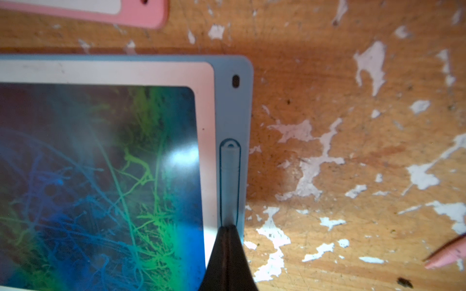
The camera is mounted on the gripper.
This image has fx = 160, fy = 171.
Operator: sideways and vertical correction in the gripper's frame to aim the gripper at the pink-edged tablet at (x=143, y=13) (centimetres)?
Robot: 3.4 centimetres left, then 10.1 centimetres up
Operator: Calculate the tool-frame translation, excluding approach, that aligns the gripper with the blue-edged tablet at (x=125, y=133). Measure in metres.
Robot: 0.050 metres left, then 0.056 metres up
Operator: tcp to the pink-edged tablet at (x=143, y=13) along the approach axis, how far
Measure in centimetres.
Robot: about 1.5 centimetres
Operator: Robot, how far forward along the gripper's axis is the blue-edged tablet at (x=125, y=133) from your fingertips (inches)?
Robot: about 0.4 inches
